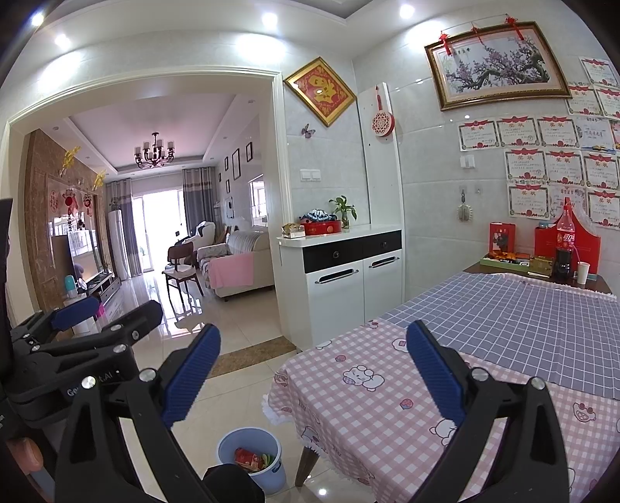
From the viewpoint of this shot, is point (380,394) under 0.16 metres away? Nope.
Distance of point (452,324) from the lens in metres? Roughly 0.55 metres.
Which is at a greater distance from the camera, point (274,249) or point (130,376)? Point (274,249).
What's the camera's distance to point (150,178) in metres? Roughly 4.81 metres.
the depth at point (350,294) in metres? Roughly 1.52 metres.
What is the true 3D distance from point (350,294) to point (130,376) in metres? Roughly 1.49 metres.
Checking: how far is point (207,188) from my camera right now in metres? Roughly 5.66 metres.
